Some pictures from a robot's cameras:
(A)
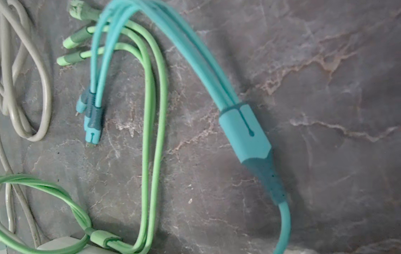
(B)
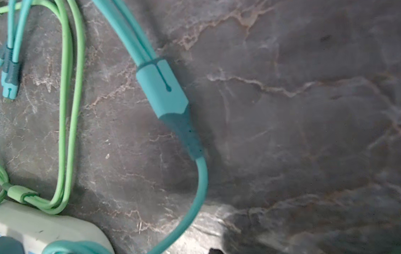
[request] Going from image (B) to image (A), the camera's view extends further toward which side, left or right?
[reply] Left
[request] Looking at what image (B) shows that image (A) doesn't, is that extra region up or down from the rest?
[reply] Down
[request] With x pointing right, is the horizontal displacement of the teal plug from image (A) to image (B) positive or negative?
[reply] Negative
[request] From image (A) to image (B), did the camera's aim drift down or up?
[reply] Down
